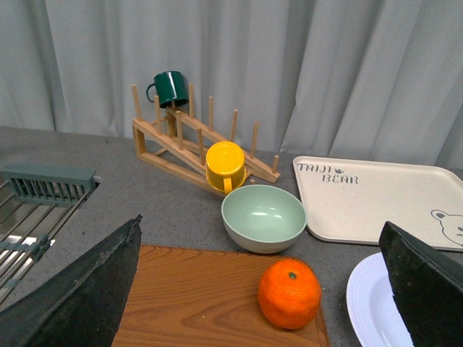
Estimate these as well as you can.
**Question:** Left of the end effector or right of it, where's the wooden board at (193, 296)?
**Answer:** Left.

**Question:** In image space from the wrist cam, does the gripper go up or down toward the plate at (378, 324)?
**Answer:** Down.

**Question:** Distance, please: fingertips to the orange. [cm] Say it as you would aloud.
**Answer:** Twenty-five centimetres.

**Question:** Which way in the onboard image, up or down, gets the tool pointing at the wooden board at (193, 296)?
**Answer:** Down.

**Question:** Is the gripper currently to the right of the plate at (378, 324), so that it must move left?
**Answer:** No.

